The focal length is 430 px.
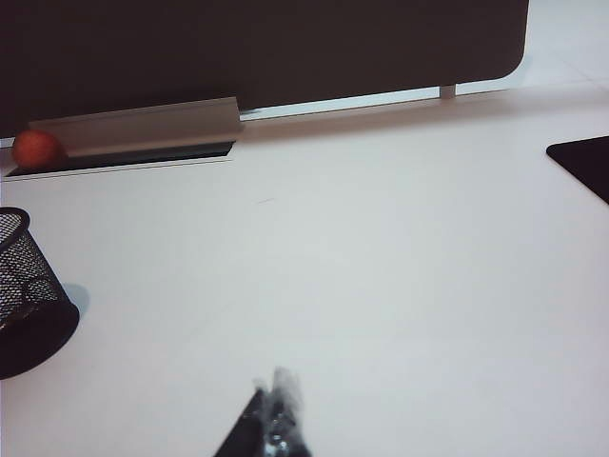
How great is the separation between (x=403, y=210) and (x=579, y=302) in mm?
172

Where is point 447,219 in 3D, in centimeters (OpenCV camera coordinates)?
(12.8, -0.7, 40.3)

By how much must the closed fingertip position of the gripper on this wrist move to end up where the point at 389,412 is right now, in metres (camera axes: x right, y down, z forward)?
(0.055, 0.070, 0.155)

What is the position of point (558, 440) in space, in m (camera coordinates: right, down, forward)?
(0.128, 0.110, 0.223)

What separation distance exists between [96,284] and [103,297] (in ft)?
0.085

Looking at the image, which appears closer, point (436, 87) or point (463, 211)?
point (463, 211)

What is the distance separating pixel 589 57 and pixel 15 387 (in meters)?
0.893

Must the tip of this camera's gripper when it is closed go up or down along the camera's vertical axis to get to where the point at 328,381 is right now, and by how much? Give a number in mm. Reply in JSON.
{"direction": "down", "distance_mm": 61}

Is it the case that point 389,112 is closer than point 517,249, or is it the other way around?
point 517,249

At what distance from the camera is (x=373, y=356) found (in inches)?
11.24

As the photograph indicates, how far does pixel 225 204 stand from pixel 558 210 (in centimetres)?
33.9

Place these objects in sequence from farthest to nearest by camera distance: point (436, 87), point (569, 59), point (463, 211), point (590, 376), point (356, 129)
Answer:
1. point (569, 59)
2. point (436, 87)
3. point (356, 129)
4. point (463, 211)
5. point (590, 376)

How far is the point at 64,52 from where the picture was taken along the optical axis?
68.0 centimetres

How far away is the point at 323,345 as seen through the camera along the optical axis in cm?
30.1

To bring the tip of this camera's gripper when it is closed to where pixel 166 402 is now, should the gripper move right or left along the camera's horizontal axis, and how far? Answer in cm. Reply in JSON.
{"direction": "left", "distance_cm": 8.3}

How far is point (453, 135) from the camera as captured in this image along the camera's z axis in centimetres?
55.7

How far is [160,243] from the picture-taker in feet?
1.476

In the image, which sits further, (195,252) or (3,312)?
(195,252)

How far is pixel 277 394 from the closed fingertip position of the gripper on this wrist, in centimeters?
19.0

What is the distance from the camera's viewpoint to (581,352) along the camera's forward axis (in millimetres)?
265

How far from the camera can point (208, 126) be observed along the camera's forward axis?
694 millimetres

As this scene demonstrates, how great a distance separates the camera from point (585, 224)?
36.6cm

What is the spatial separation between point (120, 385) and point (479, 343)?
0.243 metres

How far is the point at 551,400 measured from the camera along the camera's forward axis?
24.2 centimetres

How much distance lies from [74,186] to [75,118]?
0.548 ft

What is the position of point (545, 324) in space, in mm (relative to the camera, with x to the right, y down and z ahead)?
(156, 64, 287)

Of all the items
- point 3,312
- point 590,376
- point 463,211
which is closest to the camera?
point 590,376
